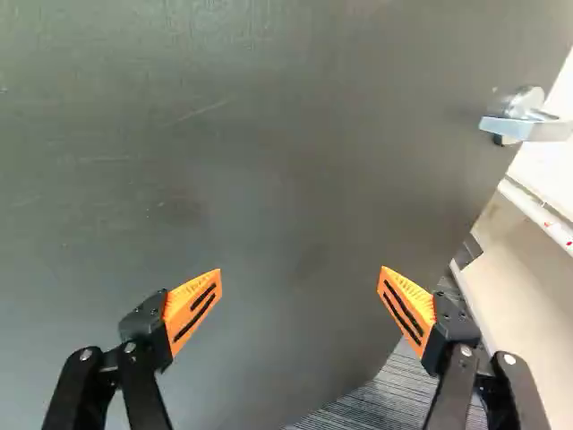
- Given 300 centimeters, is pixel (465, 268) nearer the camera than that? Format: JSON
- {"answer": true}
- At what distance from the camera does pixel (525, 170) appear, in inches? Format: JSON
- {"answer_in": 34.2}
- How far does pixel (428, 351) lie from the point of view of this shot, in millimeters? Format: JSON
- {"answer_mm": 117}
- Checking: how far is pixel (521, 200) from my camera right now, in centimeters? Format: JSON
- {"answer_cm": 81.9}
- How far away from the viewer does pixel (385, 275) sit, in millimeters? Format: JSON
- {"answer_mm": 174}
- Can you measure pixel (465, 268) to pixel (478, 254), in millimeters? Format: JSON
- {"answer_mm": 112}
